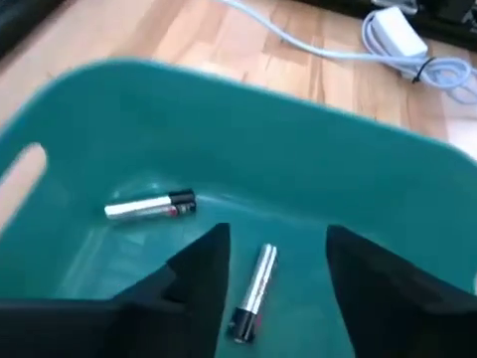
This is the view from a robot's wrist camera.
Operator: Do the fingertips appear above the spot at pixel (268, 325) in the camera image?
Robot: Yes.
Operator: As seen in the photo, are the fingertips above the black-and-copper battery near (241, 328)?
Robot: Yes.
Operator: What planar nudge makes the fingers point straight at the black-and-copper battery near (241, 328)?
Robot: Left by 1.4 cm, down by 6.0 cm.
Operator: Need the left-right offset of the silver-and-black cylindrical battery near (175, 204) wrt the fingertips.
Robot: Left by 5.1 cm.
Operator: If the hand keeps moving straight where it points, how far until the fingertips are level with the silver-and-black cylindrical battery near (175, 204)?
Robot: 6.4 cm.
